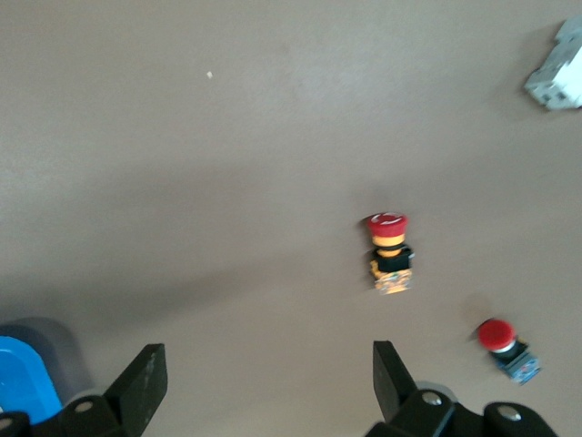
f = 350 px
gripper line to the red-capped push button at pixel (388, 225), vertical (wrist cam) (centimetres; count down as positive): -3.4
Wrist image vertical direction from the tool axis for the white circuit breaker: up
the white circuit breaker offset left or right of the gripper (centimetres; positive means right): 25.6
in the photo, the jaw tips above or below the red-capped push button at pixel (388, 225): below
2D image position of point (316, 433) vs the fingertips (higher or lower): lower
